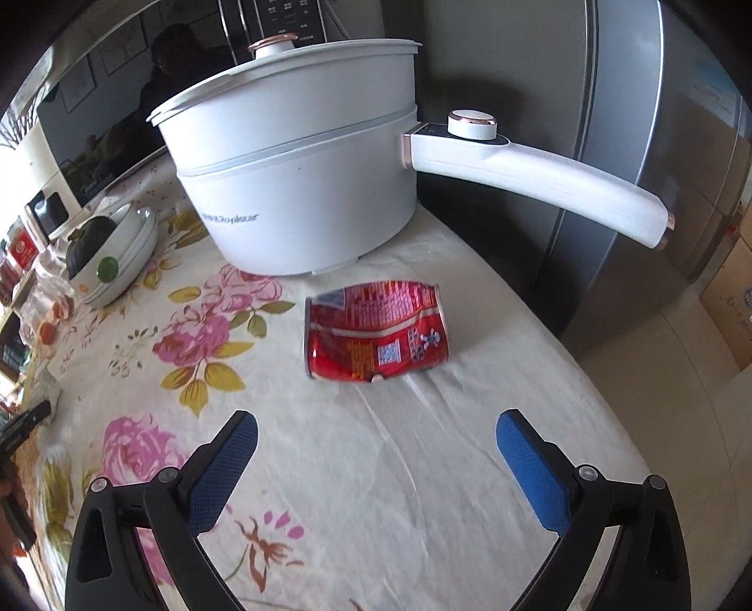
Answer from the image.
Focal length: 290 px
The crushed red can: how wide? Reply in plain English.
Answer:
About 75 mm.
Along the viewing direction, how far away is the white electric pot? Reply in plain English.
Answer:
It's about 167 mm away.
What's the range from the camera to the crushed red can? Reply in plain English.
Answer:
Somewhere near 166 mm.
